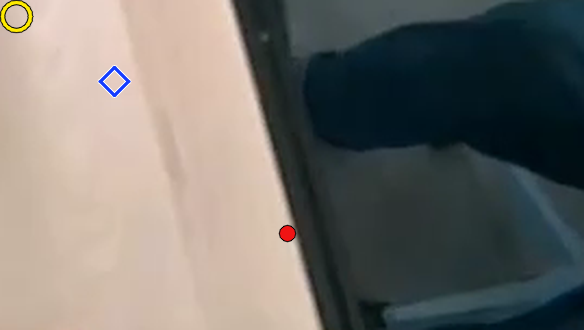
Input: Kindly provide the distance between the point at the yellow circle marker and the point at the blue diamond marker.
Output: 4.9 cm.
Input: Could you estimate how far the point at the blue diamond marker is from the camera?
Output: 31.1 cm.
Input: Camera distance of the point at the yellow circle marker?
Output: 30.0 cm.
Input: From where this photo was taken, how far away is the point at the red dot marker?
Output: 32.9 cm.
